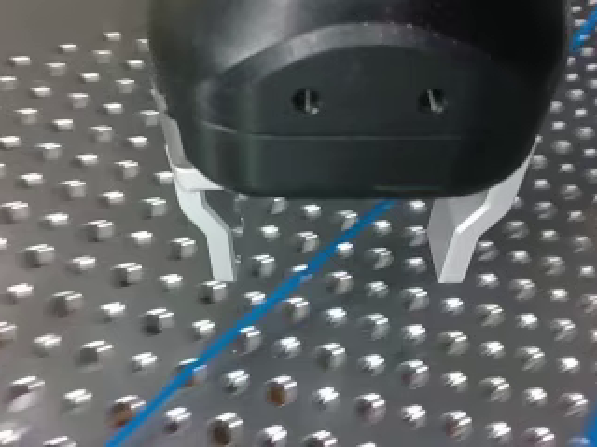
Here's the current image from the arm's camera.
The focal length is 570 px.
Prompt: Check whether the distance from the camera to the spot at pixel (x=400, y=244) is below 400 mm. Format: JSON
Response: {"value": true}

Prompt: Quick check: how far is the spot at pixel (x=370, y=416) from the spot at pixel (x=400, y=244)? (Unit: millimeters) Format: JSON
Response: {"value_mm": 68}

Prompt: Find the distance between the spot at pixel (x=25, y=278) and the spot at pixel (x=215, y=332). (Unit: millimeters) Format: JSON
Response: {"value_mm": 61}

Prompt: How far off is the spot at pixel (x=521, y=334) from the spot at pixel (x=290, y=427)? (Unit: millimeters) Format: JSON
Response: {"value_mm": 92}

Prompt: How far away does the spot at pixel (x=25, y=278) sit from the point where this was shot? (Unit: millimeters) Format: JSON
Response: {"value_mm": 177}

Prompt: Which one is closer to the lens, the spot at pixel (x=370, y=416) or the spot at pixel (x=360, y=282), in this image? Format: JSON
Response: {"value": "spot at pixel (x=370, y=416)"}

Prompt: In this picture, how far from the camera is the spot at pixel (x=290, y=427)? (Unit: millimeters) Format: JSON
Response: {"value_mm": 166}

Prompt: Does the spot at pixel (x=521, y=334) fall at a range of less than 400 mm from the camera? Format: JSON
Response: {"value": true}

